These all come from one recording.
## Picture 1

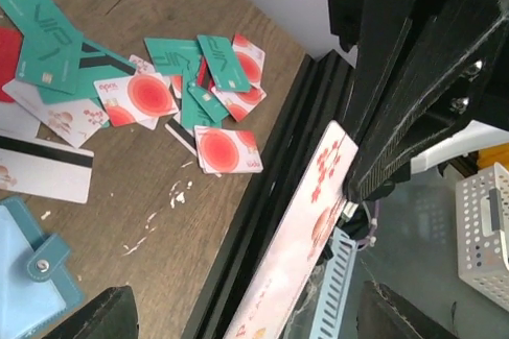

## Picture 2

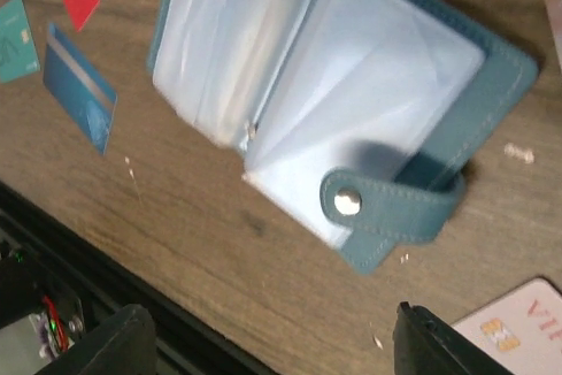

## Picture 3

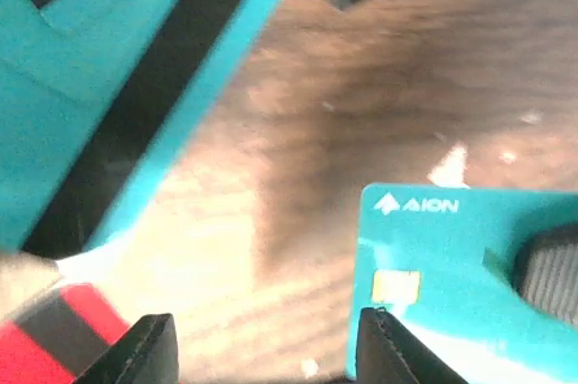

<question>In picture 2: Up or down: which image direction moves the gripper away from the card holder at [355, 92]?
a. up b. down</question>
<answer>b</answer>
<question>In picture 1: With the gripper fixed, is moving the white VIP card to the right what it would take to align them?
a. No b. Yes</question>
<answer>b</answer>
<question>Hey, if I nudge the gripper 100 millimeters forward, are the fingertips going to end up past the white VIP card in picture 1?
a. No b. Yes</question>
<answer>a</answer>
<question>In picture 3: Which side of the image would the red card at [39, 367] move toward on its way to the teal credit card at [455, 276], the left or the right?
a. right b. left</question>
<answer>a</answer>
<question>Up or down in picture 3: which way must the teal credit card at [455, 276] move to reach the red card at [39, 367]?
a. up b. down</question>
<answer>b</answer>
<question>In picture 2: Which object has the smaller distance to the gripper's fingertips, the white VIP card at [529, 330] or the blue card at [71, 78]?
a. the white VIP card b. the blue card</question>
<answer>a</answer>
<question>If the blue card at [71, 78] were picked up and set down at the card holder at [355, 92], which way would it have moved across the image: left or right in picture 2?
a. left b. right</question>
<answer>b</answer>
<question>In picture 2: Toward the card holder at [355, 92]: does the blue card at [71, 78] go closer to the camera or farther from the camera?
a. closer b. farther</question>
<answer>a</answer>
